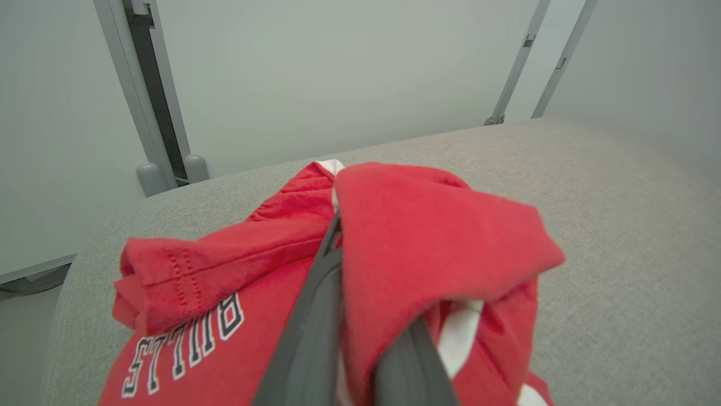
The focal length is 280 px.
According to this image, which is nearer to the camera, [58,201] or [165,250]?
[165,250]

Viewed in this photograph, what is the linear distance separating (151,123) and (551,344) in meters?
0.624

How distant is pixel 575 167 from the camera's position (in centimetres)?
39.9

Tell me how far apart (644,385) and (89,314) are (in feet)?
1.262

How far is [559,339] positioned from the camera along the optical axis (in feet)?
0.622

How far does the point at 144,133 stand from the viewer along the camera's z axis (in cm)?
47.7

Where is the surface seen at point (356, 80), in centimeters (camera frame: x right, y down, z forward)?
(-0.6, -28.3, 64.5)

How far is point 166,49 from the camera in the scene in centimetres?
42.6

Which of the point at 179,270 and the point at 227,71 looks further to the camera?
the point at 227,71

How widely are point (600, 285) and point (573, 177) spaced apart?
197 mm

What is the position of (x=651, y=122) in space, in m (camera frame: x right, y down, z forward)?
(0.762, -0.204, 0.678)

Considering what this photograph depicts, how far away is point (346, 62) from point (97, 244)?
54.3 centimetres

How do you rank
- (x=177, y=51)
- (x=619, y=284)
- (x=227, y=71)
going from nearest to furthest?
(x=619, y=284), (x=177, y=51), (x=227, y=71)

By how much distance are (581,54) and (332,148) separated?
2.602 ft

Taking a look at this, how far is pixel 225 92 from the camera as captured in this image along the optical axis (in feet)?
1.679

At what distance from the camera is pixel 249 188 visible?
0.306 meters

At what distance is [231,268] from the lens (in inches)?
4.29

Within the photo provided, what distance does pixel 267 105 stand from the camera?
571mm

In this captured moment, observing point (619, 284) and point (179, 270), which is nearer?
point (179, 270)

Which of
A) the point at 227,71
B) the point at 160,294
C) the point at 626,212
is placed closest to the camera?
the point at 160,294

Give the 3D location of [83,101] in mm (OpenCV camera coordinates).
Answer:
(-422, -152, 401)

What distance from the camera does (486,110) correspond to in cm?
101.0

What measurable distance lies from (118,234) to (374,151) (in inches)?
12.61
